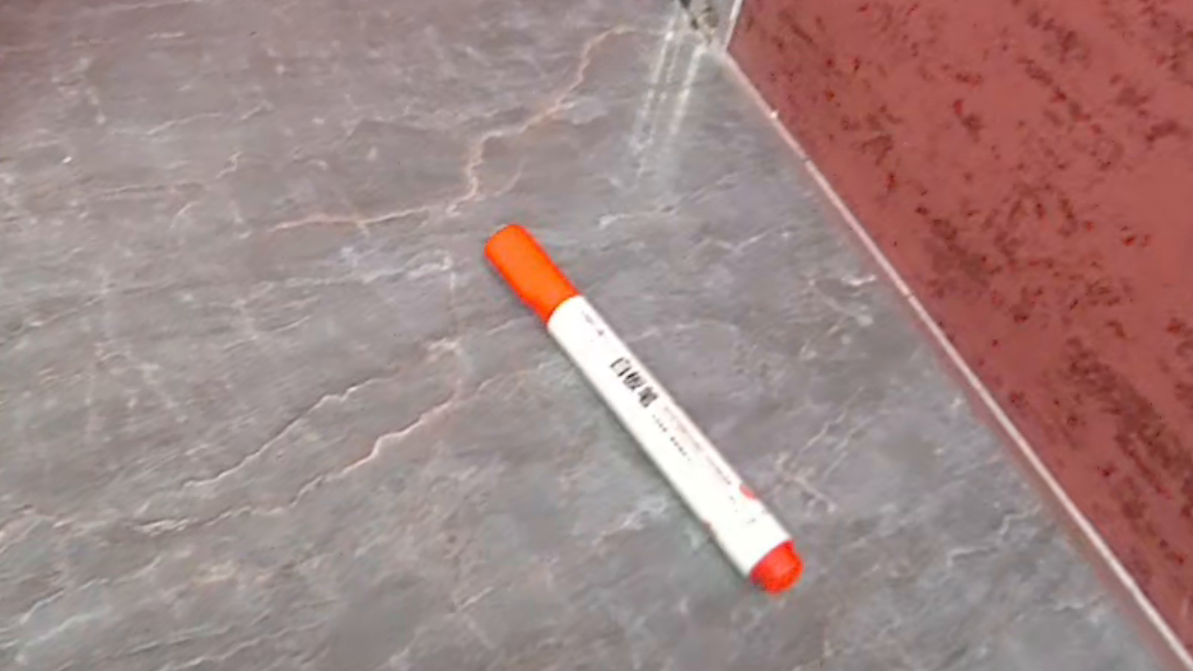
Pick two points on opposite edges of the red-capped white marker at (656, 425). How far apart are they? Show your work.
True span ≈ 14.5 cm
Edge pixels: (495, 234), (792, 587)
Span in pixels = √((792 - 495)² + (587 - 234)²) = 461 px
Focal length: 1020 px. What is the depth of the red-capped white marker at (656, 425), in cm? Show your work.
Depth = focal length × true span / span in pixels = 1020 × 14.5 / 461 = 32.1 cm
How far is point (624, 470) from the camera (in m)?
0.31
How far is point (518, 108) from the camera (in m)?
0.43
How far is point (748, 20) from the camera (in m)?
0.57
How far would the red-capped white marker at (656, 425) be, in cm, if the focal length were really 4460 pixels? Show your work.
Depth = focal length × true span / span in pixels = 4460 × 14.5 / 461 = 140.3 cm
